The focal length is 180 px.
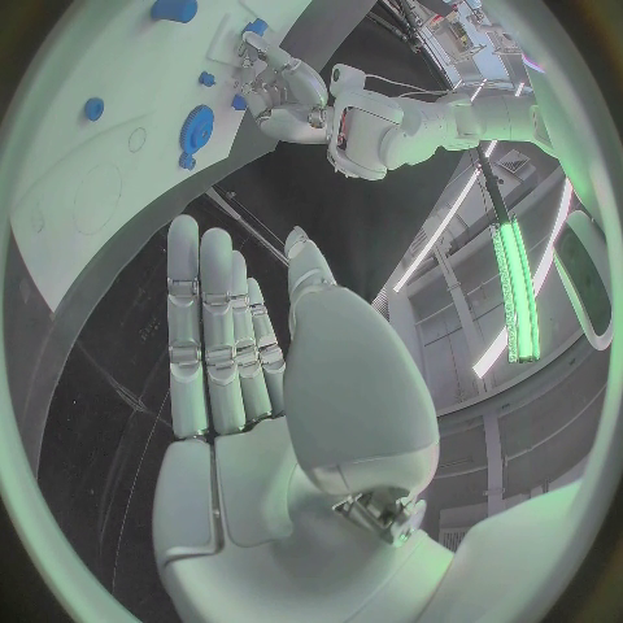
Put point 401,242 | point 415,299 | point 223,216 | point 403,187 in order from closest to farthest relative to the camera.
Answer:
1. point 223,216
2. point 403,187
3. point 401,242
4. point 415,299

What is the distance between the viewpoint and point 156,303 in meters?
0.56

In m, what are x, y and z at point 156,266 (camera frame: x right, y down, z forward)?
(-0.639, -0.152, 0.577)

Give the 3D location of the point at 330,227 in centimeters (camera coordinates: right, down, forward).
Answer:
(17.0, -47.0, 117.5)

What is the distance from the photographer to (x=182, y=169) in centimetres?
20.0

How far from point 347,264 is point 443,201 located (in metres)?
3.46

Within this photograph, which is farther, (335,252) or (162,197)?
(335,252)

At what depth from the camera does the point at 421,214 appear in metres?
1.15

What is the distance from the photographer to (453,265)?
229.6cm

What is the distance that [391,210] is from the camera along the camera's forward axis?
1.14 meters

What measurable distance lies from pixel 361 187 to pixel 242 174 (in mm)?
781

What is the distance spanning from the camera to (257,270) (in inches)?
36.11

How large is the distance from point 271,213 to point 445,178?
1.40 metres

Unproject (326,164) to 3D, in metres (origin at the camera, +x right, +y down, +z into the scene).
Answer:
(0.127, -0.737, 0.948)

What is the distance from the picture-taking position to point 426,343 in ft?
7.92

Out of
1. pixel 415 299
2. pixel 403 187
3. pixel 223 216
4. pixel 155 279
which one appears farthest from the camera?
pixel 415 299

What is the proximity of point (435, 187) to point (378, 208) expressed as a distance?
0.55 m

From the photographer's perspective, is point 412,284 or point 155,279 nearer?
point 155,279

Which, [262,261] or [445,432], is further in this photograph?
[445,432]

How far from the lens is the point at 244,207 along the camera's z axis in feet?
3.38

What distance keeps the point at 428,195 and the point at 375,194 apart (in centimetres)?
48.7

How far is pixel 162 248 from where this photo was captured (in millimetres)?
605

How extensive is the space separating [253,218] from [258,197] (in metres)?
0.12
